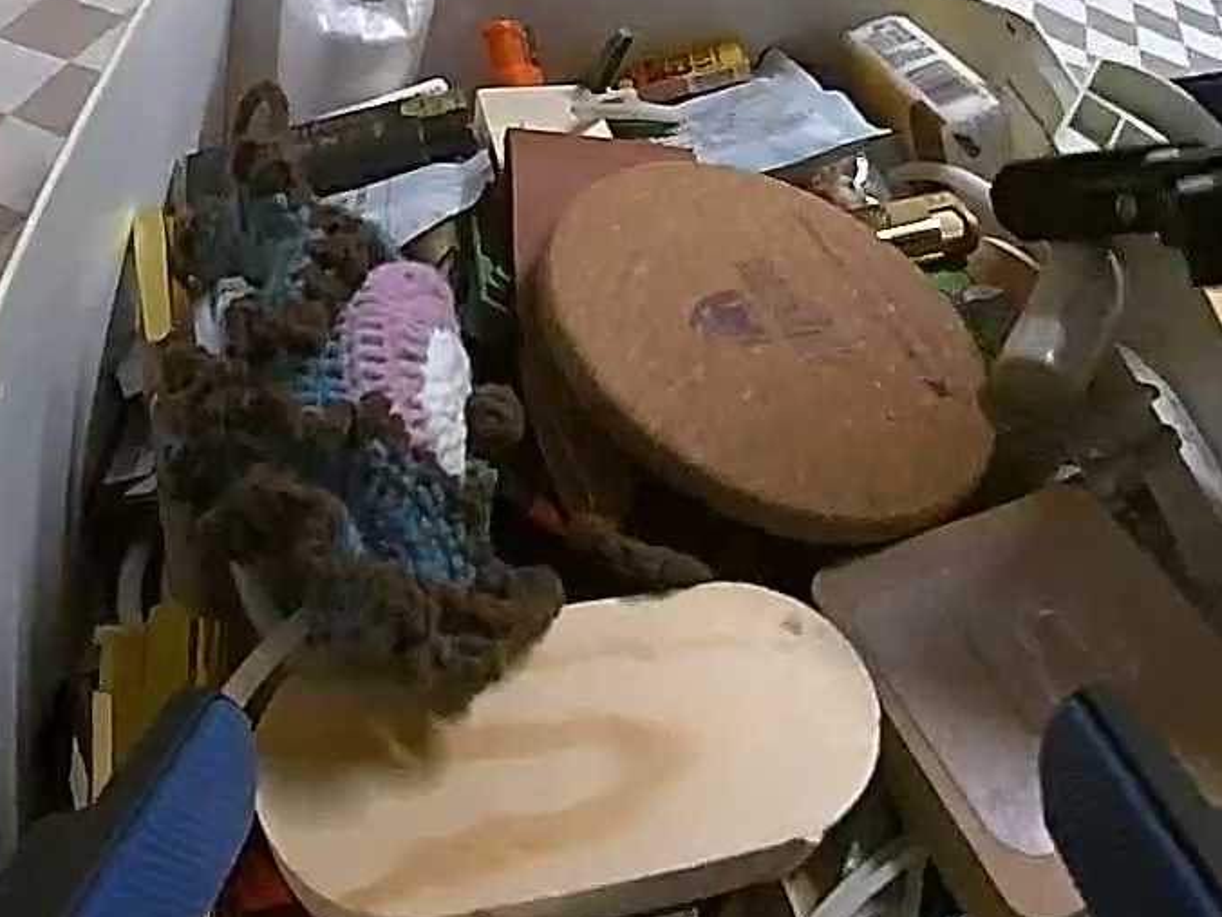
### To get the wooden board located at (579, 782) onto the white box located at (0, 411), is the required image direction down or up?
up

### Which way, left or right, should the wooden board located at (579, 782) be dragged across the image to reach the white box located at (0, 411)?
left

